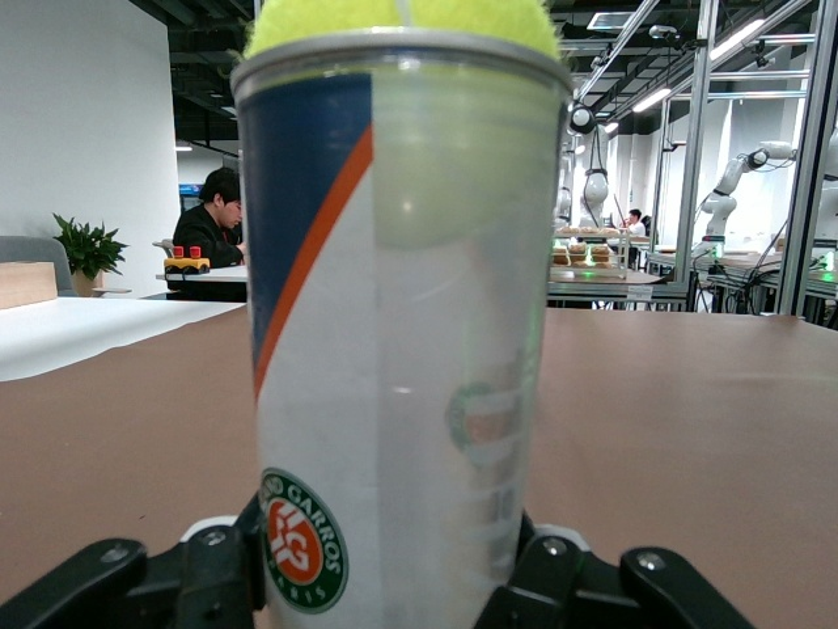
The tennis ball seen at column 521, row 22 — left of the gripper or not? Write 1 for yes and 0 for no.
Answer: 0
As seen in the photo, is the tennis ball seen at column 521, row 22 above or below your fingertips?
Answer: above
